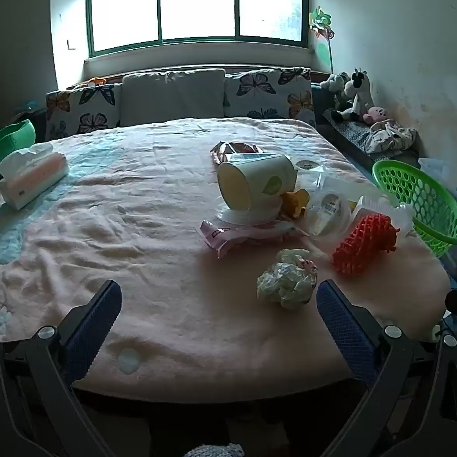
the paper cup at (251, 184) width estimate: 5.6 cm
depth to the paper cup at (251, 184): 26.3 cm
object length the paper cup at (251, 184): 10.2 cm
